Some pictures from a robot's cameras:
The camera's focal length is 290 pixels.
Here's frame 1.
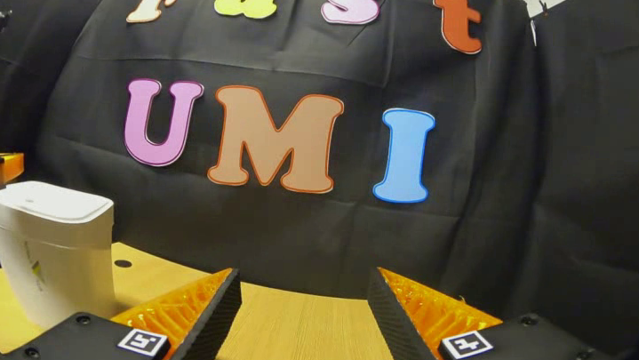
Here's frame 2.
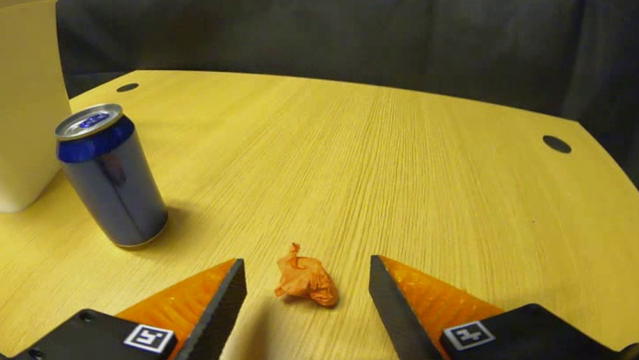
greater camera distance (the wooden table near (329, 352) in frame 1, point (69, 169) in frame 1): Point (69, 169) in frame 1
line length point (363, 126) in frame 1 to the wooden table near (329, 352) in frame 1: 66.4 cm
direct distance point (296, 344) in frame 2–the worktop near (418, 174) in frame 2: 22.1 cm
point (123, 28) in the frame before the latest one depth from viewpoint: 85.4 cm
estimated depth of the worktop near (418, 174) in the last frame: 29.4 cm
